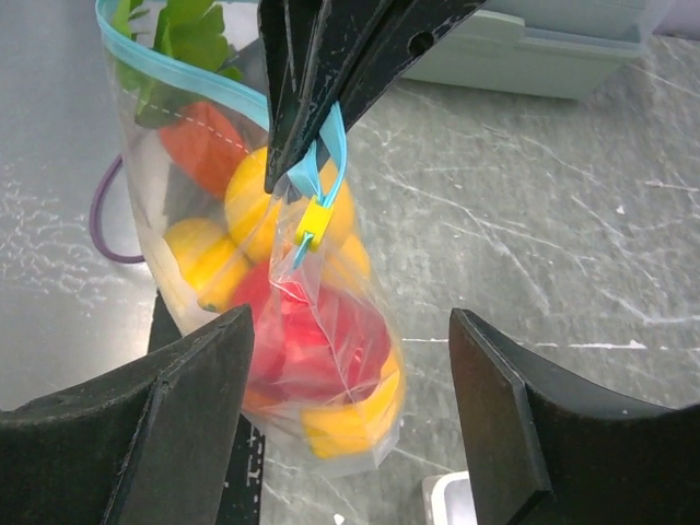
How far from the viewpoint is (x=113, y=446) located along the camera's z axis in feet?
0.23

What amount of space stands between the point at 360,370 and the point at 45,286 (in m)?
0.38

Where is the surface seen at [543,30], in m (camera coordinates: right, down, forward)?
(0.223, -0.268, 0.534)

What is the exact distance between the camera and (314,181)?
0.542 feet

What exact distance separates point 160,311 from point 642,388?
53.3 cm

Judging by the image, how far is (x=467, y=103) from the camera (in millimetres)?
629

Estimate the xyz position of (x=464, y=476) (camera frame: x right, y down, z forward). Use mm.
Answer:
(95, 178, 390)

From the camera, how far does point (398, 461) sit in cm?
46.5

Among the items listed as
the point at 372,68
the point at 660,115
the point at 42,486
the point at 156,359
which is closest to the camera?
the point at 42,486

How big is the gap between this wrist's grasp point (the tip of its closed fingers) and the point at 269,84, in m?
0.10

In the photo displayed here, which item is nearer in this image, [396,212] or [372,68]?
[372,68]

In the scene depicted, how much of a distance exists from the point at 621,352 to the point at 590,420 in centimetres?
56.4

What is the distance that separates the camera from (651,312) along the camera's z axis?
0.56m

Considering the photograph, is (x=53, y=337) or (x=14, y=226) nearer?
(x=53, y=337)

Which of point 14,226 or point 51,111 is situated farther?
point 51,111

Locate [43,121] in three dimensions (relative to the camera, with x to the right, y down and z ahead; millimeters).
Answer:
(-342, -157, 539)

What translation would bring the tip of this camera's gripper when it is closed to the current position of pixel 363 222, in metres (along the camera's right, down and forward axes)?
(0.016, -0.064, 0.401)

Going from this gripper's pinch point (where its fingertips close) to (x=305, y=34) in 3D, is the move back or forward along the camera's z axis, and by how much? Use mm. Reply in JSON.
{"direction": "forward", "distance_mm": 23}

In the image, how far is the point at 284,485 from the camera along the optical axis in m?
0.45

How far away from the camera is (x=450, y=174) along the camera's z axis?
587 millimetres

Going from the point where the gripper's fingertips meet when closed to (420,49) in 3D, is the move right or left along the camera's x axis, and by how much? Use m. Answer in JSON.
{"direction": "right", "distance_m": 0.023}

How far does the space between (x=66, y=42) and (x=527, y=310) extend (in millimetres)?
632

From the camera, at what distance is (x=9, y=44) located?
22.32 inches

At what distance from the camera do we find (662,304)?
563 millimetres

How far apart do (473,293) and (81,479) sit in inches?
19.91

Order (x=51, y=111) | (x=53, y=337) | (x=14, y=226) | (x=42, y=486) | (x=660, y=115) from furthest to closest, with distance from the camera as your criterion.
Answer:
(x=660, y=115)
(x=51, y=111)
(x=14, y=226)
(x=53, y=337)
(x=42, y=486)

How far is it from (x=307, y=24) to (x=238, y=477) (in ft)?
1.32
